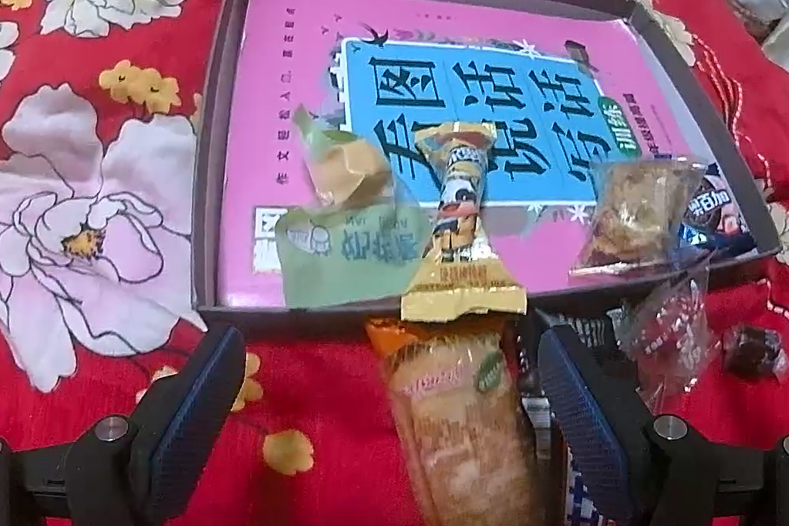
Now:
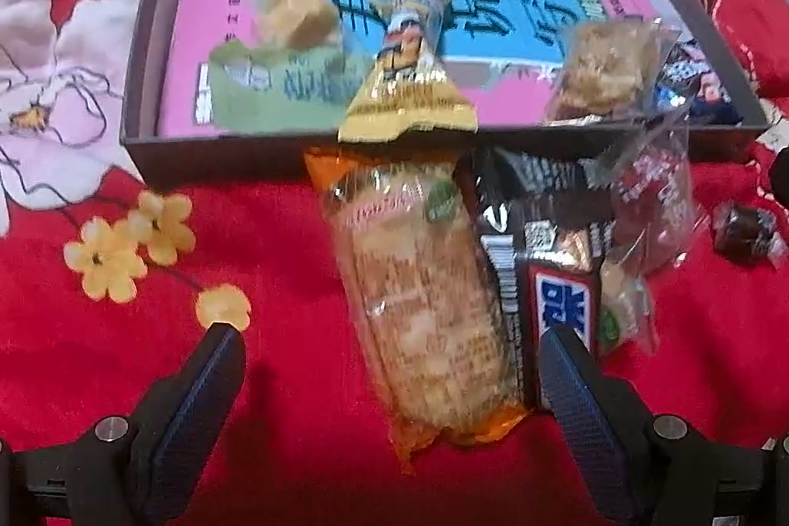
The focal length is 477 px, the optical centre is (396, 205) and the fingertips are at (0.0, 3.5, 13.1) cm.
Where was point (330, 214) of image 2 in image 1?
[389, 376]
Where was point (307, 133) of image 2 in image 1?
[370, 307]
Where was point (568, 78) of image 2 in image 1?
[601, 226]
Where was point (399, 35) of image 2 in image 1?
[455, 209]
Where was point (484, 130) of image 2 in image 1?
[529, 303]
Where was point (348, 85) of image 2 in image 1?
[400, 241]
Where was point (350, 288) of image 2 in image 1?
[405, 439]
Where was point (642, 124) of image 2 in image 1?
[666, 274]
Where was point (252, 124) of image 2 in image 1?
[318, 296]
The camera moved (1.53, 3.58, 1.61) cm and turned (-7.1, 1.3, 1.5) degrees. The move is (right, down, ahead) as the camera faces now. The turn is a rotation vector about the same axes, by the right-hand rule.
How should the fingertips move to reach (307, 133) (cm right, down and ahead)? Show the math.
In image 1: (370, 307)
Lens distortion: small
With the camera's turn undone = (370, 307) rotated by (7.1, -1.3, -1.5) degrees = (362, 247)
Disparity in y = 247 − 133 = 114 px
Pixels from centre = 247 − 205 = 42 px
Depth = (focal length × move down − pixels from centre × move ahead) ÷ disparity = (477 × 3.58 − 42 × 1.61) ÷ 114 = (1707.66 − 67.62) ÷ 114 = 1640.04 ÷ 114 = 14.4 cm
Right of the camera = (x − centre x) × depth ÷ focal length = (307 − 396) × 14.4 ÷ 477 = -2.7 cm
Down from the camera = (y − centre y) × depth ÷ focal length = (133 − 205) × 14.4 ÷ 477 = -2.2 cm
Offset = (right, down, depth) − fingertips = (-2.7, -2.2, 14.4) − (0.0, 3.5, 13.1) = (-2.7, -5.7, 1.3) cm
Between the fingers? no
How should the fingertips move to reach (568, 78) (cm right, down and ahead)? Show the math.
In image 1: (601, 226)
Lens distortion: too large to triangulate
Estimated depth ≈ 18.8 cm
Right of the camera ≈ 7.3 cm
Down from the camera ≈ -5.4 cm
Offset = (right, down, depth) − fingertips = (7.3, -5.4, 18.8) − (0.0, 3.5, 13.1) = (7.3, -8.9, 5.7) cm
Between the fingers? no
